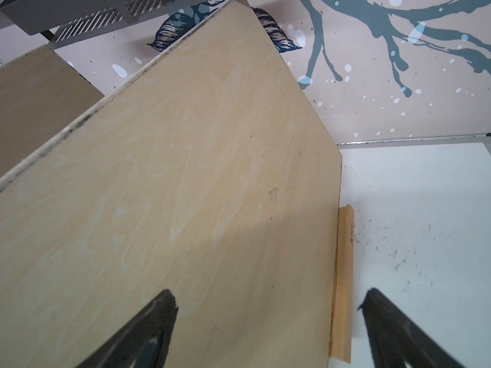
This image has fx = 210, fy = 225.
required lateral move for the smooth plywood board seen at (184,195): left
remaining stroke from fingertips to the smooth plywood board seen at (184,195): 0.06 metres
